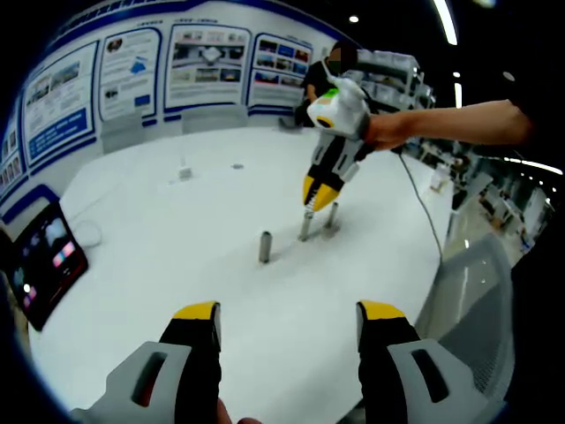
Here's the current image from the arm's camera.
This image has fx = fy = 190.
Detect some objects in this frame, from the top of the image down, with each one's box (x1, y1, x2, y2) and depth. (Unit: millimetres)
- wall poster: [248, 34, 312, 107], 1876 mm
- small white box: [375, 84, 399, 106], 1827 mm
- gray mesh chair: [181, 105, 248, 134], 880 mm
- metal cylinder: [298, 211, 313, 242], 329 mm
- metal cylinder: [259, 231, 273, 263], 252 mm

